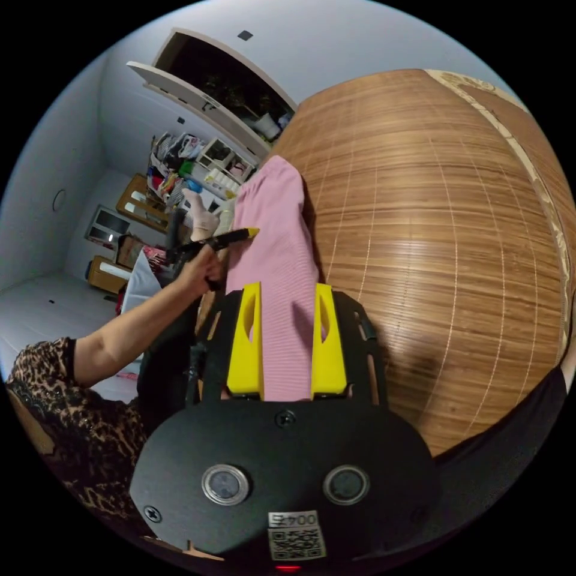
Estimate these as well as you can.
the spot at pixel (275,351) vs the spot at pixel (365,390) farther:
the spot at pixel (275,351)
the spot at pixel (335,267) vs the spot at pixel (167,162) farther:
the spot at pixel (167,162)
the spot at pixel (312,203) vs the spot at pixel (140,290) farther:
the spot at pixel (140,290)
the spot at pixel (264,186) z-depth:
41.1 centimetres
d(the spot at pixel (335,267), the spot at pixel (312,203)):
16.2 centimetres
